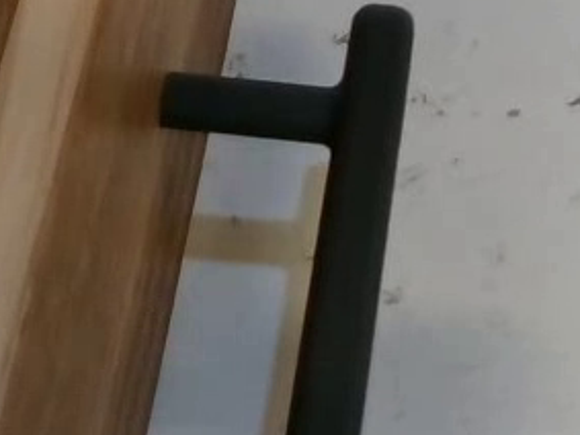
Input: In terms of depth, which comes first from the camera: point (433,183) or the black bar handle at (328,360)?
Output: Looks like the black bar handle at (328,360).
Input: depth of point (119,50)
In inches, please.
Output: That's 9.9 in.
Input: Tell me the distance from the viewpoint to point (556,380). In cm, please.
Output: It's 31.4 cm away.
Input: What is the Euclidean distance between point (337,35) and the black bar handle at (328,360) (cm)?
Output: The distance is about 15.2 cm.
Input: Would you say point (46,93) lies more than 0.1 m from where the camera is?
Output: yes
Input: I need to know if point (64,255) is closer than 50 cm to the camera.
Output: yes
